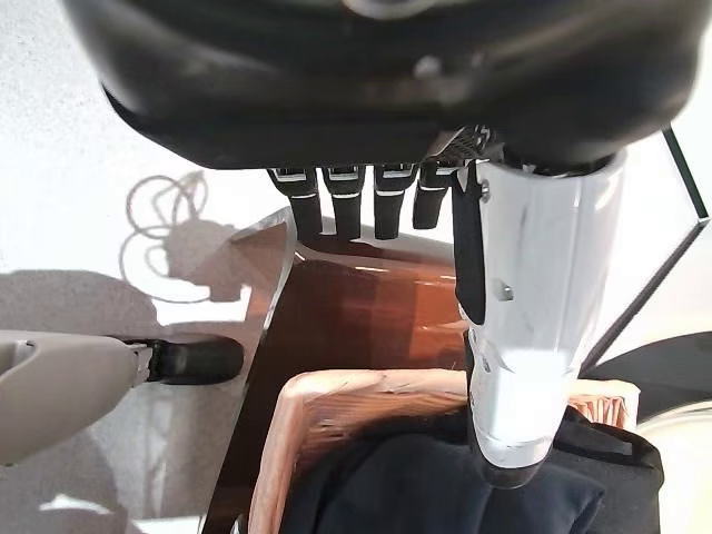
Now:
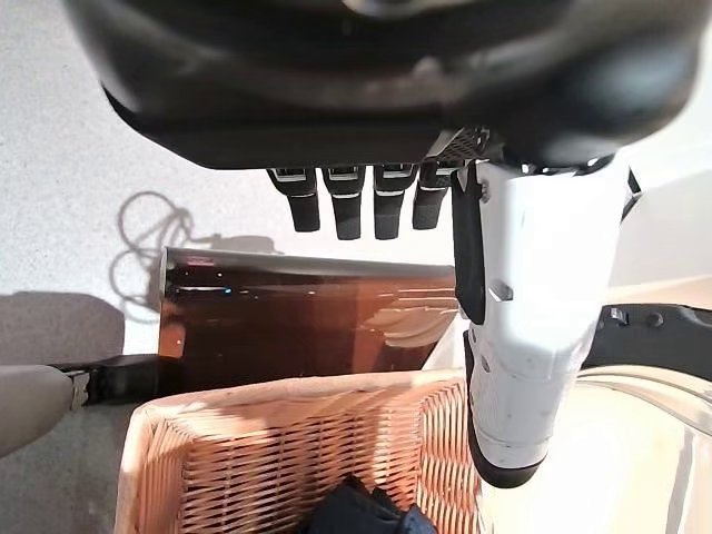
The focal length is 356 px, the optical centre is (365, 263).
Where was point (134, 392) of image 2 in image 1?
[192, 372]
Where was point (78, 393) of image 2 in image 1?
[141, 368]
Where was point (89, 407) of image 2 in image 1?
[145, 384]
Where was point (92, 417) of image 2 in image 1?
[147, 395]
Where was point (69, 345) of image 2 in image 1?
[131, 317]
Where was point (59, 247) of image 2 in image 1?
[130, 215]
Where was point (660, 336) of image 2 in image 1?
out of view
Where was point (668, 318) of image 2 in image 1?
out of view
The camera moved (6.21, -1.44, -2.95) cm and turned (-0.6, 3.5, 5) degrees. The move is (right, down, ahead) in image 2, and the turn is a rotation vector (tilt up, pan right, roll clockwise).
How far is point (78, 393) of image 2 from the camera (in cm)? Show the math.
Match in image 1: (141, 368)
Lens distortion: small
Corrected for the turn = (141, 368) rotated by (0.6, -3.5, -5) degrees = (121, 389)
Shift in x = 121 - 78 = 43 px
Pixels from centre = 121 - 365 = -244 px
Depth = (focal length * move right - pixels from centre * move ahead) / shift = (356 * 6.21 - (-244) * (-2.95)) / 43 = (2210.76 - 719.8) / 43 = 1490.96 / 43 = 34.7 cm
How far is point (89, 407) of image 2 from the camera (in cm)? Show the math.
Match in image 1: (145, 384)
Lens distortion: small
Corrected for the turn = (145, 384) rotated by (0.6, -3.5, -5) degrees = (127, 405)
Shift in x = 127 - 89 = 38 px
Pixels from centre = 127 - 365 = -238 px
Depth = (focal length * move right - pixels from centre * move ahead) / shift = (356 * 6.21 - (-238) * (-2.95)) / 38 = (2210.76 - 702.1) / 38 = 1508.66 / 38 = 39.7 cm
